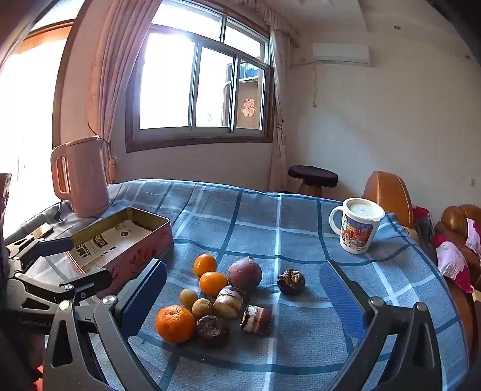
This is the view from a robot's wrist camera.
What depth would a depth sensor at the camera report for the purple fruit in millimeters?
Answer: 231 millimetres.
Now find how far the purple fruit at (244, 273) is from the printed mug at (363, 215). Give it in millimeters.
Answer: 260 millimetres.
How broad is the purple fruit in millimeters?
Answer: 47 millimetres.
